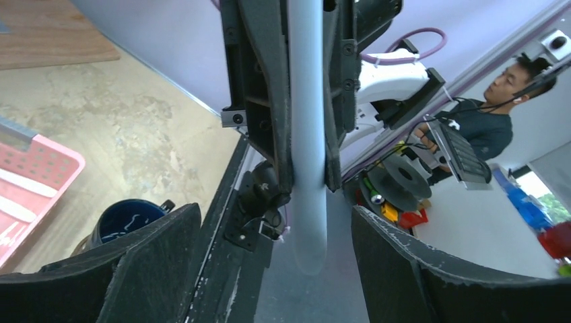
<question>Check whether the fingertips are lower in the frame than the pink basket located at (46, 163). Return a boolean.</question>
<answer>true</answer>
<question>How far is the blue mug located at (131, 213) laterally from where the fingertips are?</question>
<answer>left: 19.5 cm</answer>
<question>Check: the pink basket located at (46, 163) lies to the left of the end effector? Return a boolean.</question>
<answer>true</answer>
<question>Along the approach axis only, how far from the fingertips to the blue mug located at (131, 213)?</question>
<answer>11.8 cm</answer>
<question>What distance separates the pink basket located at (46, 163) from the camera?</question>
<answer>38.1 cm</answer>
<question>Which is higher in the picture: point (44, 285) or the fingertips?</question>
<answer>the fingertips</answer>
